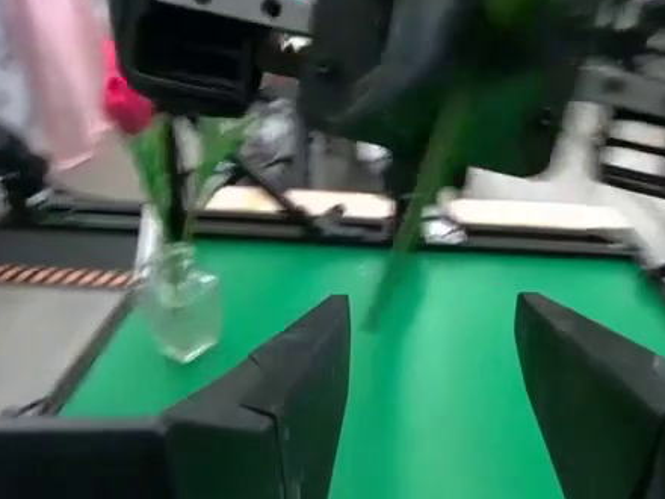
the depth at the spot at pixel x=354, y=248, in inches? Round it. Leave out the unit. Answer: 31
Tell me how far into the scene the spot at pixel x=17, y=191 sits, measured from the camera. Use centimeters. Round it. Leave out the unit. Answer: 79
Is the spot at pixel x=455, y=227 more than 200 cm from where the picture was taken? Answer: nope
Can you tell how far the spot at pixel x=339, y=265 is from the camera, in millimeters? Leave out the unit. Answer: 746
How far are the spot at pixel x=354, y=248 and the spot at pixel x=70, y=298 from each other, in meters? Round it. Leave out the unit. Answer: 1.58
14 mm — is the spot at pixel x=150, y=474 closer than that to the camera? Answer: nope
